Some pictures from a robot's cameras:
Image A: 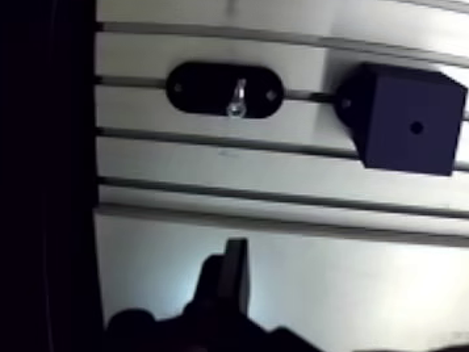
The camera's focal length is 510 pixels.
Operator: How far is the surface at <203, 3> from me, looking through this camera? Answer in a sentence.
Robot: The image puts the surface at <203, 3> at a depth of 42.1 cm.
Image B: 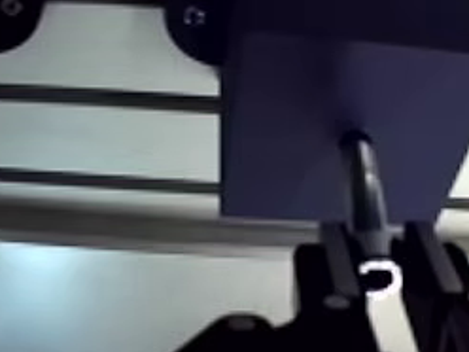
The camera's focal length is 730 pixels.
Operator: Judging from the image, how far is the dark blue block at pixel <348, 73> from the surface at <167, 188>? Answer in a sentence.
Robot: In the real scene, the dark blue block at pixel <348, 73> and the surface at <167, 188> are separated by 15.5 cm, point to point.
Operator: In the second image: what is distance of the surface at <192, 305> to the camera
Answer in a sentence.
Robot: The surface at <192, 305> sits 38.2 cm from the camera.
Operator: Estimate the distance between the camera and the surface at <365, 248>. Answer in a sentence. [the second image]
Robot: From where the picture was taken, the surface at <365, 248> is about 17.5 cm away.
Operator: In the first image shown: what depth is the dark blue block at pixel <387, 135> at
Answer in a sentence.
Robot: The camera is separated from the dark blue block at pixel <387, 135> by 37.6 cm.
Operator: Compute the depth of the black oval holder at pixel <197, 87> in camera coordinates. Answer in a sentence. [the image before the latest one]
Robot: Looking through the camera, the black oval holder at pixel <197, 87> is about 43.6 cm away.
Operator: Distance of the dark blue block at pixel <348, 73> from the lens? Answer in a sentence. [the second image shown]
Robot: In camera coordinates, the dark blue block at pixel <348, 73> has a depth of 19.5 cm.
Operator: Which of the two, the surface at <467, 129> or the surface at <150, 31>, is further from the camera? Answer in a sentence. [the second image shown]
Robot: Depth comparison of the surface at <467, 129> and the surface at <150, 31>: the farther is the surface at <150, 31>.
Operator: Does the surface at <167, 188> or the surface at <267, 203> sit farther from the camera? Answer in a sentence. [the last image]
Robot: Comparing the surface at <267, 203> and the surface at <167, 188>, the more distant object is the surface at <167, 188>.
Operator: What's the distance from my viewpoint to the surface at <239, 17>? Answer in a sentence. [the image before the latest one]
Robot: The distance from the camera to the surface at <239, 17> comes out to 42.2 cm.
